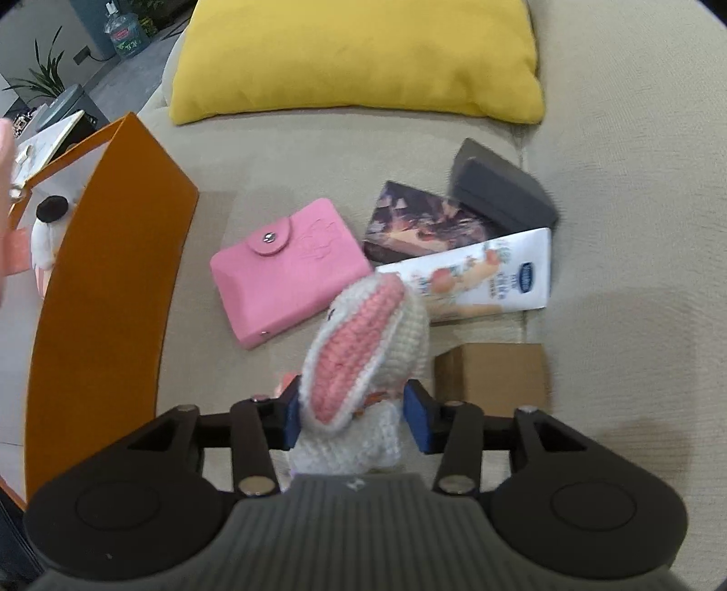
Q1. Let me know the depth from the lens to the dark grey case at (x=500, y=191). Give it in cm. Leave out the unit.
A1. 20.6

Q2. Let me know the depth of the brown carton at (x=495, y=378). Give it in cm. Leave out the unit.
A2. 17.6

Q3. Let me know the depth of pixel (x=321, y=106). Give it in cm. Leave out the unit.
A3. 30.3

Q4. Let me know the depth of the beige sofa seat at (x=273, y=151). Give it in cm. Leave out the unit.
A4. 29.4

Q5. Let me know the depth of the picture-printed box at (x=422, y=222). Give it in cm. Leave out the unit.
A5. 22.9

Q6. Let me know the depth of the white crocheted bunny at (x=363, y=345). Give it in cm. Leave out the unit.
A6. 12.8

